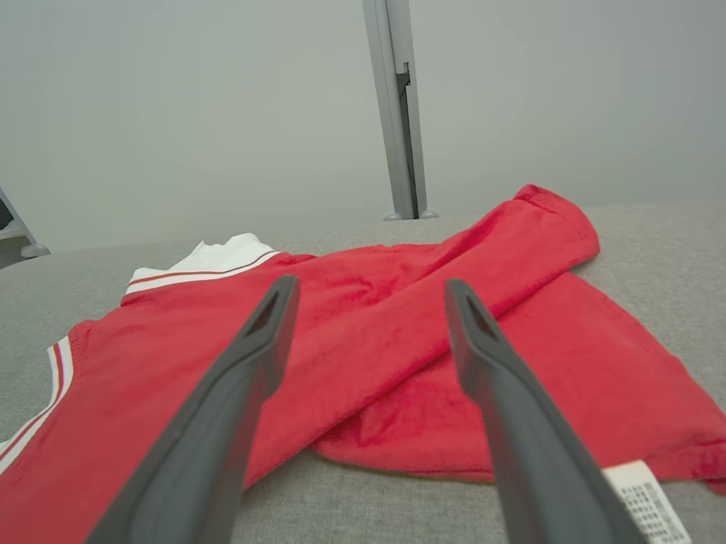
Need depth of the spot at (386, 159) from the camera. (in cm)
66.5
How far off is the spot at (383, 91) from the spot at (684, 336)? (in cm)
54.6
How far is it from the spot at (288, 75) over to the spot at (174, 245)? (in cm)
35.0
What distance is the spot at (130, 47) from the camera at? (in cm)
64.4
